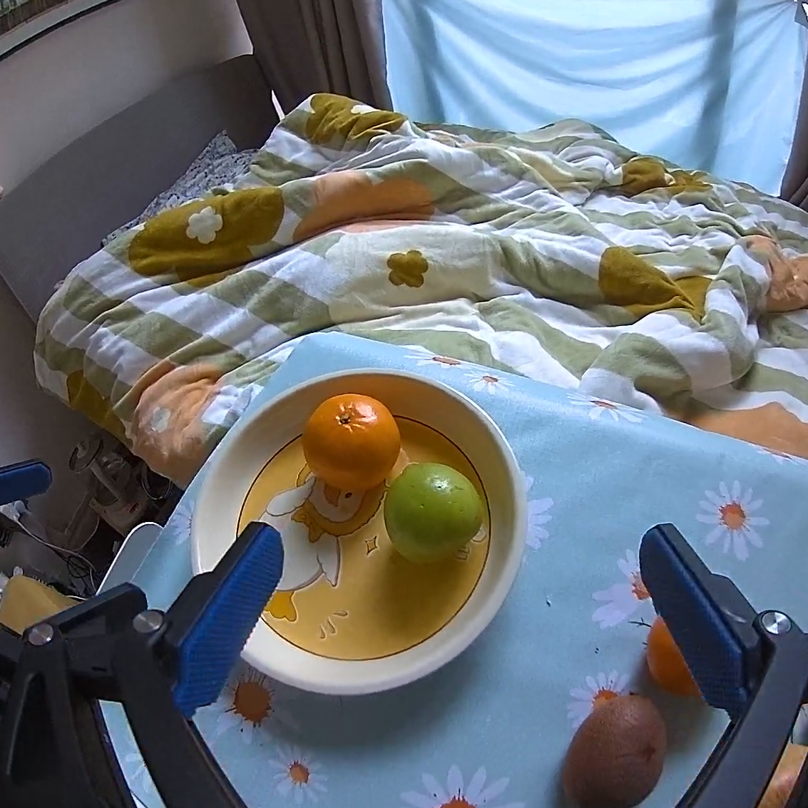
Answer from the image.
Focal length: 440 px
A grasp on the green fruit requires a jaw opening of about 51 millimetres.
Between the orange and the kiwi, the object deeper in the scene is the orange.
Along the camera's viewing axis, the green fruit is 206 millimetres out.
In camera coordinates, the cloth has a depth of 223 millimetres.
